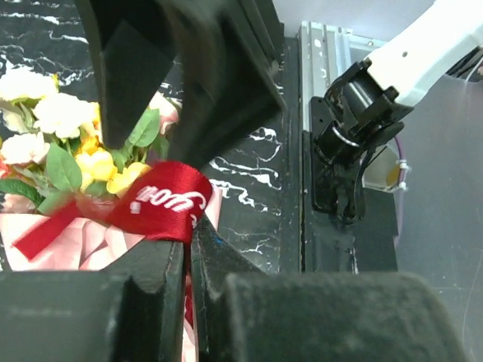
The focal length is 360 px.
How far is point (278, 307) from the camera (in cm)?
3.2
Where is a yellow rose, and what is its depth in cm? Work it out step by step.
Position in the image: (95, 164)
Endpoints: (80, 167), (113, 164)
Span in the image = sqrt((113 - 80)^2 + (167 - 164)^2) = 33 px
True span: about 3.6 cm
Distance = focal length * true span / span in the image = 360 * 3.6 / 33 = 39.3 cm
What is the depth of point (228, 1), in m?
0.102
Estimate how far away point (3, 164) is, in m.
0.374
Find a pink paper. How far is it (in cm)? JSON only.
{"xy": [90, 244], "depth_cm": 34.8}
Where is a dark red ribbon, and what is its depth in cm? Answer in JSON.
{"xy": [156, 211], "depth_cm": 10.6}
